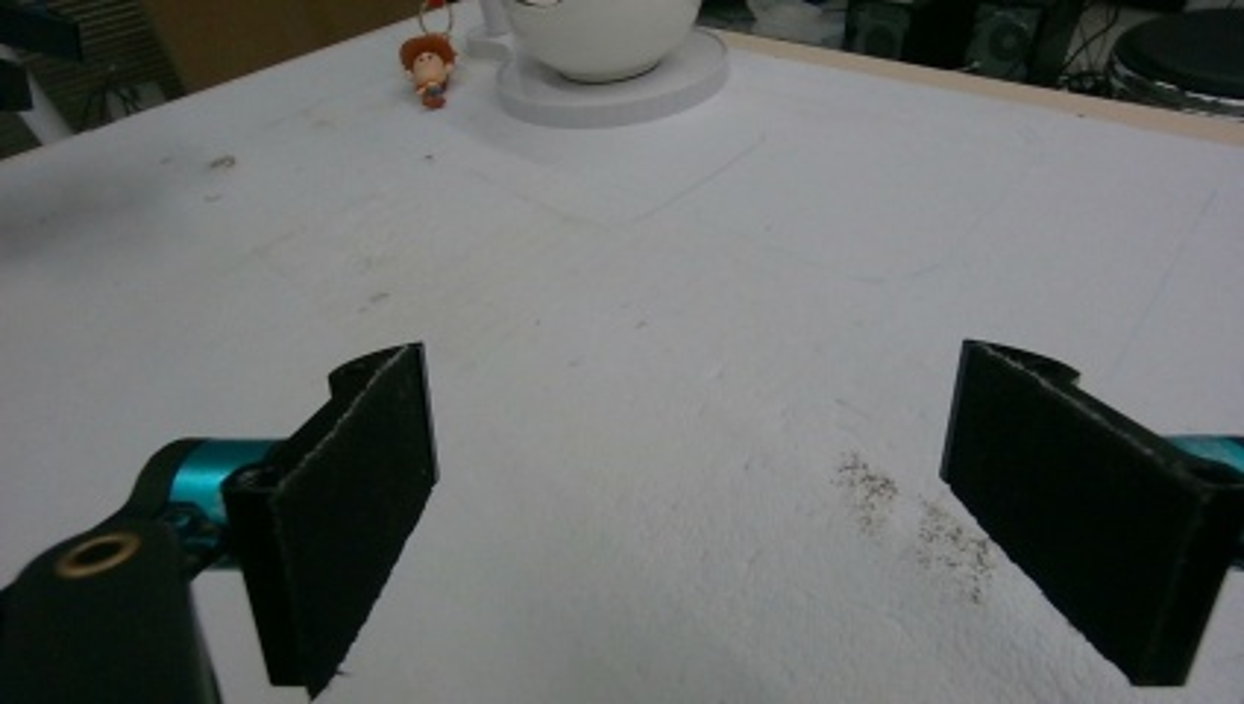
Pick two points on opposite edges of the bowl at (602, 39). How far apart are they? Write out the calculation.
True span ≈ 10.4 cm
Edge pixels: (520, 41), (682, 41)
Apparent span = 682 − 520 = 162 px
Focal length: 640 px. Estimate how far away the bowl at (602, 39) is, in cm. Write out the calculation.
Depth = focal length × true span / apparent span = 640 × 10.4 / 162 = 41.1 cm
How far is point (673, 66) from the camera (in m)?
0.433
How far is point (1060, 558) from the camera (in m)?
0.077
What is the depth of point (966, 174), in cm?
31.7
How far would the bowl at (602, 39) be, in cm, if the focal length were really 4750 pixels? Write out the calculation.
Depth = focal length × true span / apparent span = 4750 × 10.4 / 162 = 304.9 cm
